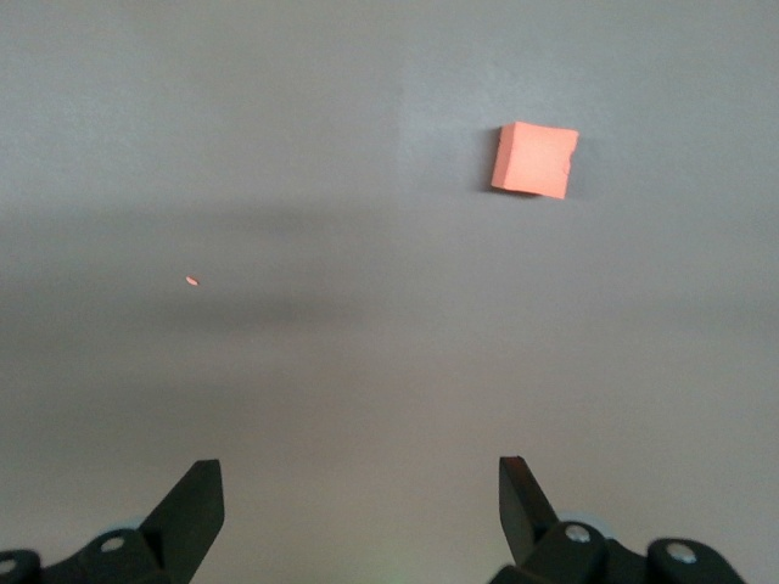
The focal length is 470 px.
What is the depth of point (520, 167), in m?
0.45
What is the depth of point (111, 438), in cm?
59.0
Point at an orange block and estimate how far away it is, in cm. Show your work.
Pixel: (533, 152)
Opposite edges: (497, 153), (569, 164)
Apparent size = sqrt((569 - 497)**2 + (164 - 153)**2) = 73 px
Real size ~ 7.0 cm
Depth = focal length * real size / apparent size = 470 * 7.0 / 73 = 45.1 cm
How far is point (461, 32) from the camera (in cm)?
46.0
